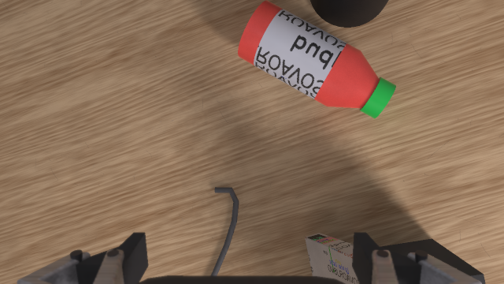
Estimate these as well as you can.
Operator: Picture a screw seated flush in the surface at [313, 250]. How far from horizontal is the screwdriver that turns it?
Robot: 25°
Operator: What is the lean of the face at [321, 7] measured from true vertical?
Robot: 0°
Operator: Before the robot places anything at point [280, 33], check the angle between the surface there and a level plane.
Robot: 4°
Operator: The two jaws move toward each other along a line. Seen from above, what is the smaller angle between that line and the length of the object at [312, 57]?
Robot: 31°
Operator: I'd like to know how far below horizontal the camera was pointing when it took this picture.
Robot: 83°
